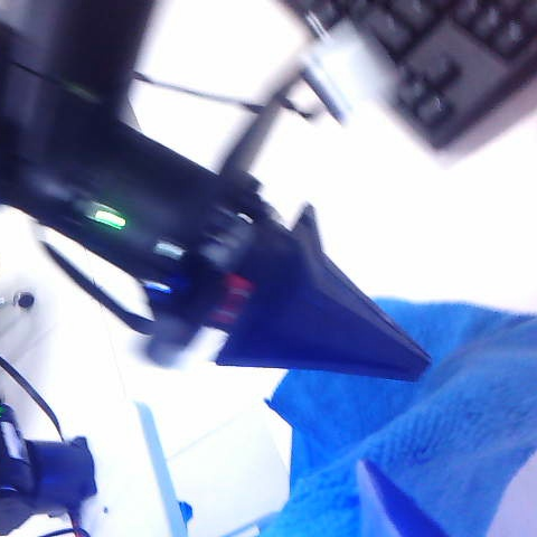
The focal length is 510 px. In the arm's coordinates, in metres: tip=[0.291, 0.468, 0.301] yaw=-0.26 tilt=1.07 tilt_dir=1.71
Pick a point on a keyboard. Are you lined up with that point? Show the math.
Keyboard: pixel (433, 56)
Spot straight below the gripper: (456, 479)
Offset right in the image ~ 0.034 m (measured in the arm's xy plane; from this camera angle, the point appears left of the landing spot)
Offset up in the image ~ 0.261 m
Image right, in the arm's axes = (cos(yaw), sin(yaw)) = (cos(-0.26), sin(-0.26)) = (0.966, -0.257)
Image up, in the arm's axes = (-sin(yaw), cos(yaw)) = (0.257, 0.966)
Move = offset right * image right + offset up * image up = 0.034 * (0.966, -0.257) + 0.261 * (0.257, 0.966) = (0.100, 0.243) m
New position = tip + move = (0.291, 0.468) + (0.100, 0.243) = (0.391, 0.711) m
Length of the move = sqrt(0.100**2 + 0.243**2) = 0.263 m
Lined up (within 0.02 m)? 0.263 >= 0.02, so no
